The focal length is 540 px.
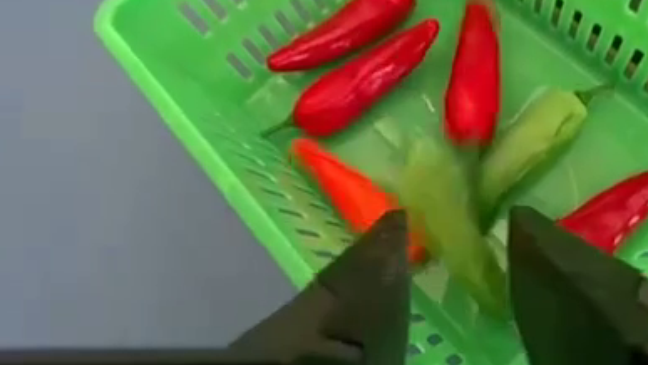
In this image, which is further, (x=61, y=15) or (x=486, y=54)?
(x=61, y=15)

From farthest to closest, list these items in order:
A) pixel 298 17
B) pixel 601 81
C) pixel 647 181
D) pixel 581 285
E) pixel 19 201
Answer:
pixel 19 201
pixel 298 17
pixel 601 81
pixel 647 181
pixel 581 285

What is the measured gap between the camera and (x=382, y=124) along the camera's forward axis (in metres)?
0.178

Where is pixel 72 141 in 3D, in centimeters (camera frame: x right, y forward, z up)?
(-9.5, 22.1, 1.6)

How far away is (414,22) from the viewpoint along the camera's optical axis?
0.184m

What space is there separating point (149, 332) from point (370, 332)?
144mm

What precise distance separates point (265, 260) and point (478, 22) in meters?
0.104

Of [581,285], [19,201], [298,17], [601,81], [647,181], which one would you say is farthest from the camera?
[19,201]

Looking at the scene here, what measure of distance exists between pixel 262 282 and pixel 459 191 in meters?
0.071

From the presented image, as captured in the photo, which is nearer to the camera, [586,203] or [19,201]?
[586,203]

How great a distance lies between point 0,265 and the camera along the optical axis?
214 mm

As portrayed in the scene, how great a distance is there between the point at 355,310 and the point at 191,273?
134mm

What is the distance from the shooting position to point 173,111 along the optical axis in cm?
13.9

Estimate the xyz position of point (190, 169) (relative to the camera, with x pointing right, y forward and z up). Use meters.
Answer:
(-0.047, 0.203, 0.005)

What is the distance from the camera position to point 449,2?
7.20 inches

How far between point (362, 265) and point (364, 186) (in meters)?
0.084

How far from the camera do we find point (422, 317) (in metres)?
0.151

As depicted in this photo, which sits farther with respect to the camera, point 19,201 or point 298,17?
point 19,201

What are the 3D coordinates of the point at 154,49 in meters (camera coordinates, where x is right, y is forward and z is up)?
(-0.048, 0.162, 0.039)

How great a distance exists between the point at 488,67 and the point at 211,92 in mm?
89

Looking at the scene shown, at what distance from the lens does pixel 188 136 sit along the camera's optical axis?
136 millimetres

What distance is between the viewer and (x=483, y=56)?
6.40 inches

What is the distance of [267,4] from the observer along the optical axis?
0.570ft
